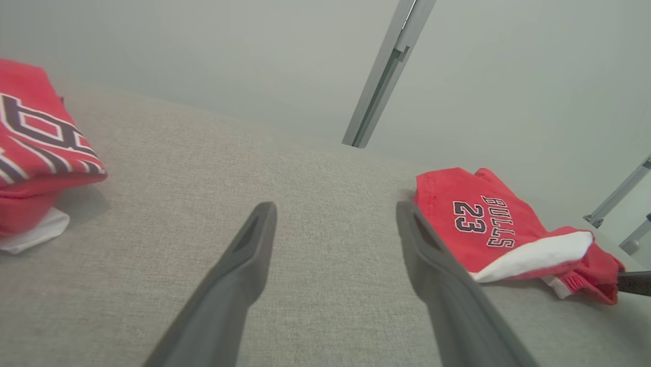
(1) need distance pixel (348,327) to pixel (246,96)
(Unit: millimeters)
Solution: 559
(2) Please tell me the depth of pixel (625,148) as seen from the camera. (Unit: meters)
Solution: 0.858
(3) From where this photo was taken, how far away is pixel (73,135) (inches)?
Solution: 7.2
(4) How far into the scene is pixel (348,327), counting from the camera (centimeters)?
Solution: 18.7
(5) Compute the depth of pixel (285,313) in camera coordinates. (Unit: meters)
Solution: 0.181
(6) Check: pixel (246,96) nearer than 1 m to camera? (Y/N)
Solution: Y
